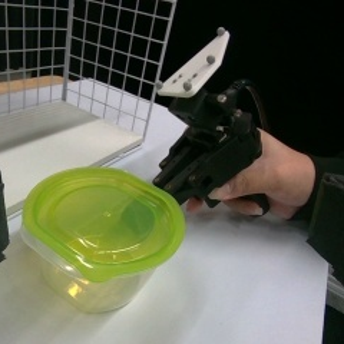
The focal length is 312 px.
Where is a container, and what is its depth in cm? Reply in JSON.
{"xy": [103, 228], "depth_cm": 20.1}
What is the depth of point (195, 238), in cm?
29.6
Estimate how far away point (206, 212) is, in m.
0.334
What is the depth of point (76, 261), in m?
0.166
